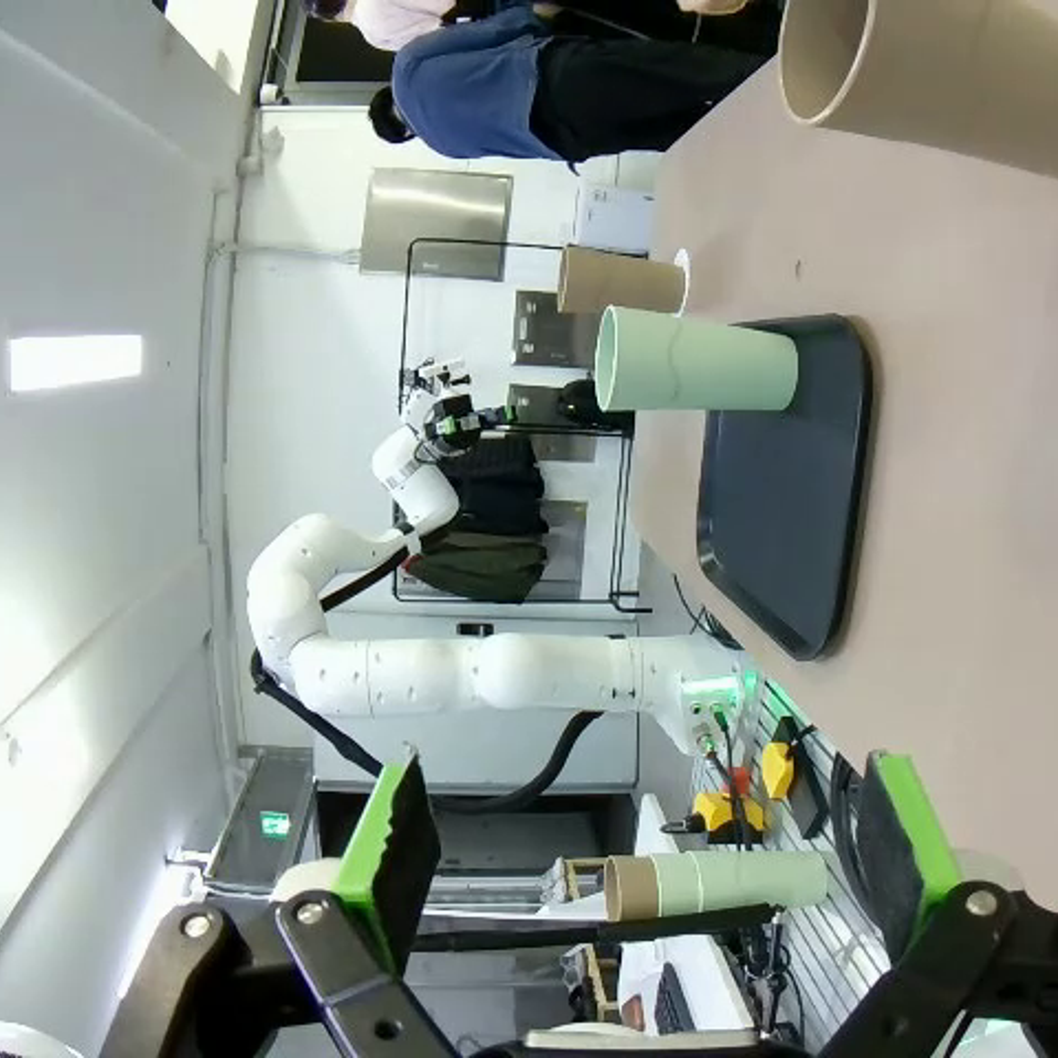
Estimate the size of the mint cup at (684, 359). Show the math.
Actual size ≈ 16.7 cm
Opposite edges: (596, 359), (796, 359)
Size in the image = 796 - 596 = 200 px
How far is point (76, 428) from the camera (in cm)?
225.6
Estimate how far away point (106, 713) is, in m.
2.494
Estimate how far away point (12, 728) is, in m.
1.852
